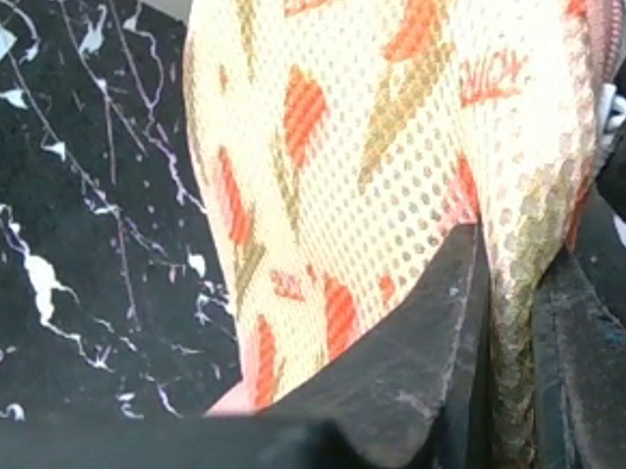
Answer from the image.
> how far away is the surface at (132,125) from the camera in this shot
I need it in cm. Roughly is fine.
Close to 39 centimeters.
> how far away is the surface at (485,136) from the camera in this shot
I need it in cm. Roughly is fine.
Estimated at 13 centimeters.
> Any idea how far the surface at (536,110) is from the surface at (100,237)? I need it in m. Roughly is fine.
My estimate is 0.28 meters.
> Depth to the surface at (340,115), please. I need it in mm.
176 millimeters.
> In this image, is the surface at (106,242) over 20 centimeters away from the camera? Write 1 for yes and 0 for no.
1
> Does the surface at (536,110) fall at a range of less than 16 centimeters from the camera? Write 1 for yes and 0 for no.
1
